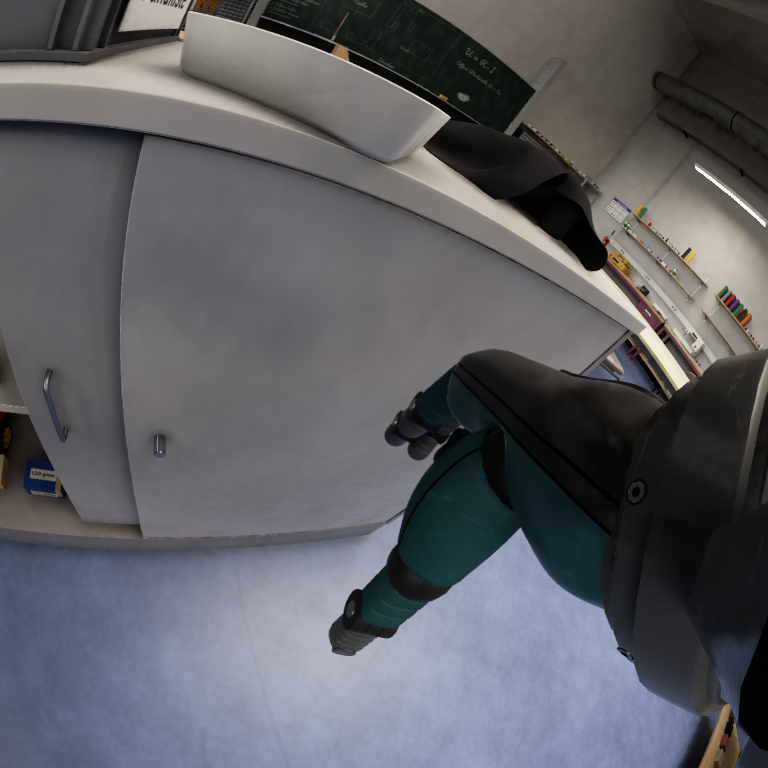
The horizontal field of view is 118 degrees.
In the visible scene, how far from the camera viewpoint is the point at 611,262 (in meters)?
5.331

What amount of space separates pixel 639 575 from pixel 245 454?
50.2cm

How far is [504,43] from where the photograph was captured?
3672mm

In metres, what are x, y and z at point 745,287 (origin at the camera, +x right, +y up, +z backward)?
(5.761, 1.538, -3.791)

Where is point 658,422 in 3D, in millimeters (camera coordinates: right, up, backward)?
(44, -6, -48)

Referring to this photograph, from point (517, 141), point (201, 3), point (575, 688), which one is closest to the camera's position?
point (517, 141)

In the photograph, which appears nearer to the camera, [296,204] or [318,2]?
[296,204]

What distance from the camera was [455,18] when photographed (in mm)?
3287

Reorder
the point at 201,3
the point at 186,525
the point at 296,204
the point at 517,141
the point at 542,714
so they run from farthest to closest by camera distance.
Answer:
the point at 201,3 → the point at 542,714 → the point at 186,525 → the point at 517,141 → the point at 296,204

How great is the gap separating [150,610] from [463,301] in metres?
0.945

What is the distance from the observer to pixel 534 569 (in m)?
1.360

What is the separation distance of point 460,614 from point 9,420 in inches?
57.47

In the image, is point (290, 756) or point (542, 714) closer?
point (290, 756)

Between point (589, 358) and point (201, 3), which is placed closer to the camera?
point (589, 358)

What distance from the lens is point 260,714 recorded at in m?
0.615

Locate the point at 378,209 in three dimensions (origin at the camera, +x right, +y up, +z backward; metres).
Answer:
(-0.004, 0.127, -0.250)

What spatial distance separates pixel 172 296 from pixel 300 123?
16.0cm

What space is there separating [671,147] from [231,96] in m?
8.384

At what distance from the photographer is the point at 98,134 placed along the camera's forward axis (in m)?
0.154

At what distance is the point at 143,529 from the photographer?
2.042ft

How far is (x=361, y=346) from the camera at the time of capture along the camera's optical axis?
37.2 cm

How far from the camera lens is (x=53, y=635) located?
469 millimetres

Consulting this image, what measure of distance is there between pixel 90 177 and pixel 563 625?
1.852m
